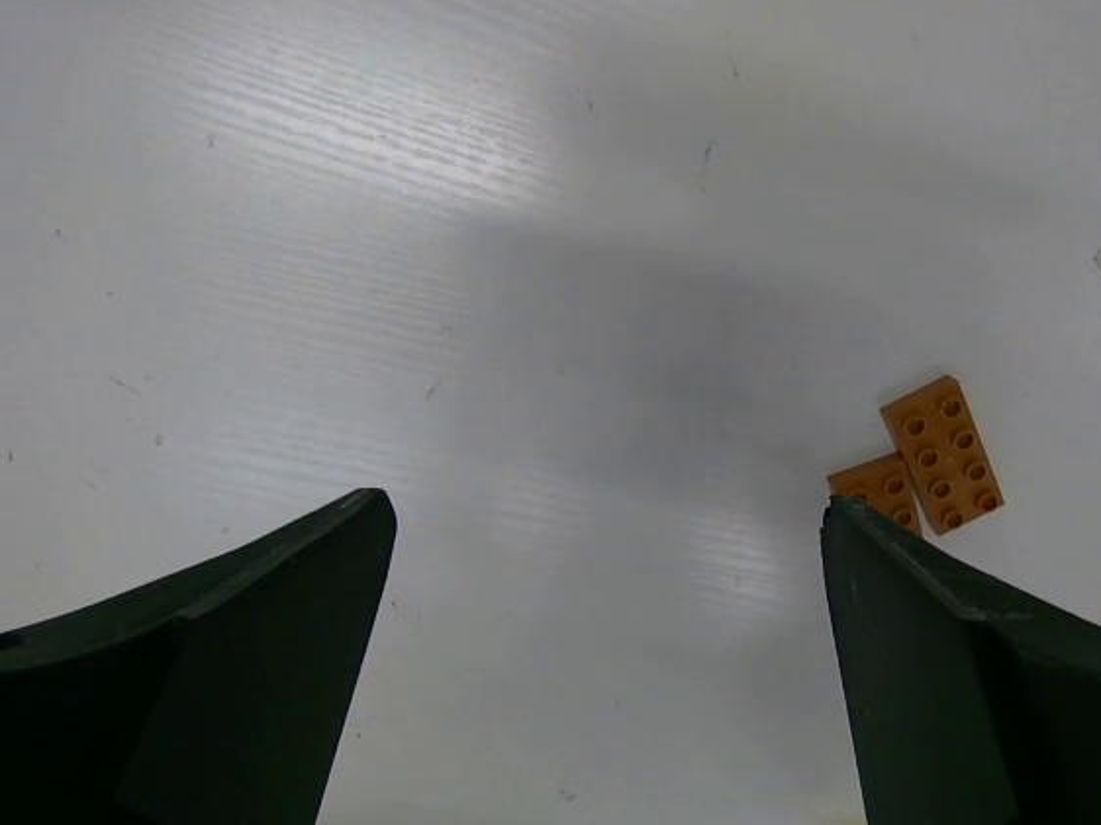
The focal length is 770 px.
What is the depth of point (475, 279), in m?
0.29
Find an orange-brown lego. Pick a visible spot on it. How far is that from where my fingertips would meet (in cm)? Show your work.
Where the fingertips would meet: pixel (595, 510), depth: about 14.9 cm
Orange-brown lego: pixel (929, 422), depth: about 31.0 cm
Ahead = object depth - fingertip depth = 31.0 - 14.9 = 16.1 cm
Right of the fingertips: about 12.8 cm
Down from the fingertips: about -1.8 cm
Distance = sqrt(ahead^2 + right^2 + down^2) = sqrt(16.1^2 + 12.8^2 + (-1.8)^2) = 20.6 cm
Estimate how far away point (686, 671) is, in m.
0.35
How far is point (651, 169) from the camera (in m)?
0.28
